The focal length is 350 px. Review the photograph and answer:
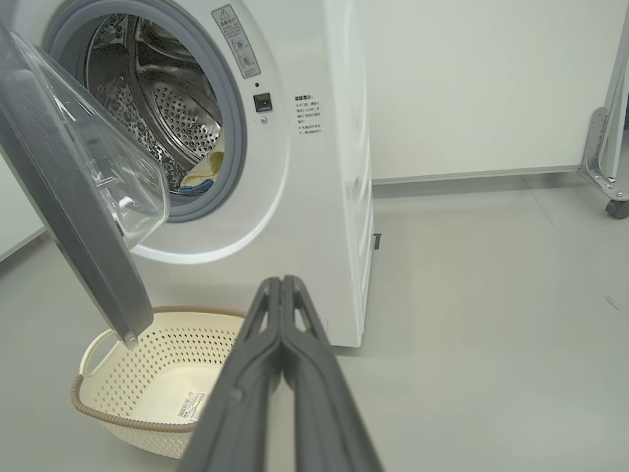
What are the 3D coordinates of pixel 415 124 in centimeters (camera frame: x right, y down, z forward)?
(28.8, -32.3, 103.9)

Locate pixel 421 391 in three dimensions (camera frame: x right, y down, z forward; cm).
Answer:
(17.5, 25.7, 58.3)

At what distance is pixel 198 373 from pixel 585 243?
91.9 cm

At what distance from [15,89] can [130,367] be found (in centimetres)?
55.5

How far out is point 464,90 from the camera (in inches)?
38.57

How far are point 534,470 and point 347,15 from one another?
0.65 m

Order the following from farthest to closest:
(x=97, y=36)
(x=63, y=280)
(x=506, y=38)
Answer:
(x=63, y=280), (x=506, y=38), (x=97, y=36)

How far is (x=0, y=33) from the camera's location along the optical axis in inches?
7.85

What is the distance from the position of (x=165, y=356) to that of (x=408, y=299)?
1.712 ft

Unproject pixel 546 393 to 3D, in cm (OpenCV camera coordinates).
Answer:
(35.6, 24.4, 55.6)

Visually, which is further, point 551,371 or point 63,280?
point 63,280

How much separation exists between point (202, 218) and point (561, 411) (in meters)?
0.62

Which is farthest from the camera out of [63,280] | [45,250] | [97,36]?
[45,250]

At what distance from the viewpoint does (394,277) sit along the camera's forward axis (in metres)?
0.84

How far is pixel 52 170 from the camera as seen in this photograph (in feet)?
0.71

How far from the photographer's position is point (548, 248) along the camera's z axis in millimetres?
864

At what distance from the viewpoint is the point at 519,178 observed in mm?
1185

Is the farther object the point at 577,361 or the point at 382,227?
the point at 382,227

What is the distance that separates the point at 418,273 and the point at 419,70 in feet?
1.79

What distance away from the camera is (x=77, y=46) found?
47.3cm

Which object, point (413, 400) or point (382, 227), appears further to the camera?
point (382, 227)

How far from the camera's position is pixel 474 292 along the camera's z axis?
770 mm

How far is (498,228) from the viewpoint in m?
0.96
